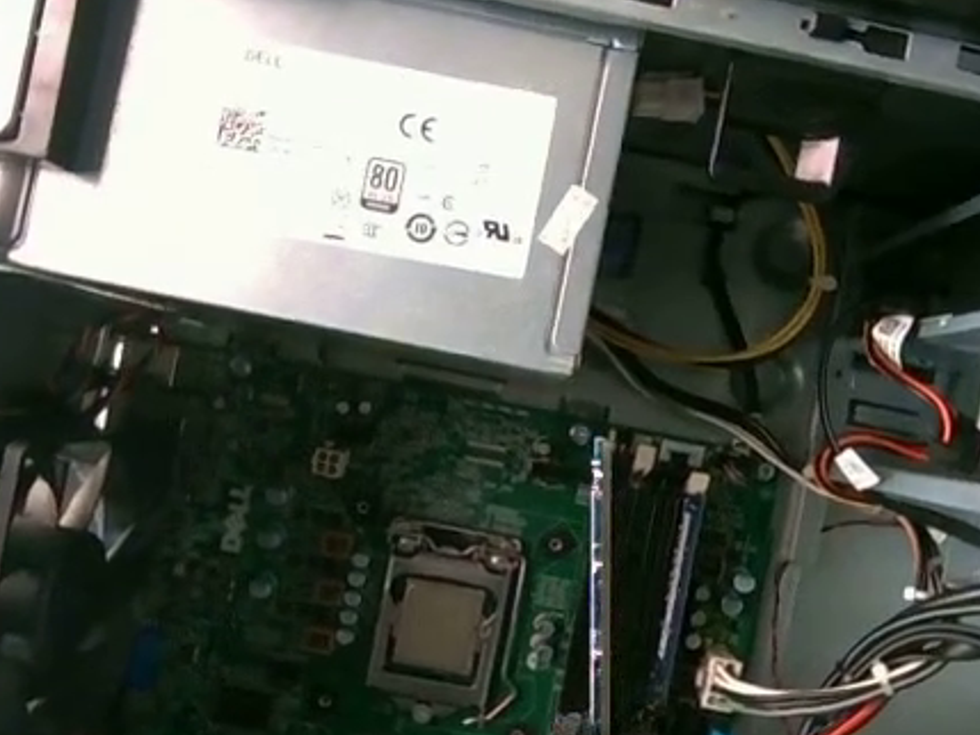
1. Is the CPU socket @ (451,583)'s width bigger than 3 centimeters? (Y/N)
Y.
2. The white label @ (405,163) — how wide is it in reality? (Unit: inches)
1.7 inches.
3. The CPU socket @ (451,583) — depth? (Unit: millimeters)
340 millimeters.
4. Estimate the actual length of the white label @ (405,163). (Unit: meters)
0.079 meters.
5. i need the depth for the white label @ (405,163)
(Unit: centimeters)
20.6 centimeters.
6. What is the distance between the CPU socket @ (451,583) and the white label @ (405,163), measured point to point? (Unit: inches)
7.2 inches.
